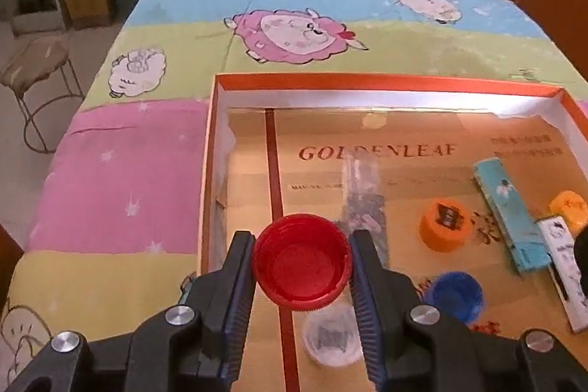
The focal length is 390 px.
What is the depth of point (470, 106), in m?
0.29
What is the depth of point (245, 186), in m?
0.22
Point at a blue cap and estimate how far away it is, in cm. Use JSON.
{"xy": [455, 294], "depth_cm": 17.4}
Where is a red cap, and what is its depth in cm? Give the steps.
Pixel: (302, 260)
Opposite edges: (302, 213), (302, 310)
Span in the image = 310 - 213 = 97 px
Real span ≈ 3.1 cm
Depth = focal length · real span / span in the image = 390 · 3.1 / 97 = 12.5 cm
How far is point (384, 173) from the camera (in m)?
0.24
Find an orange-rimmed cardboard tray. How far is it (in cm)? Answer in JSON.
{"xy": [281, 136], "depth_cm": 25.6}
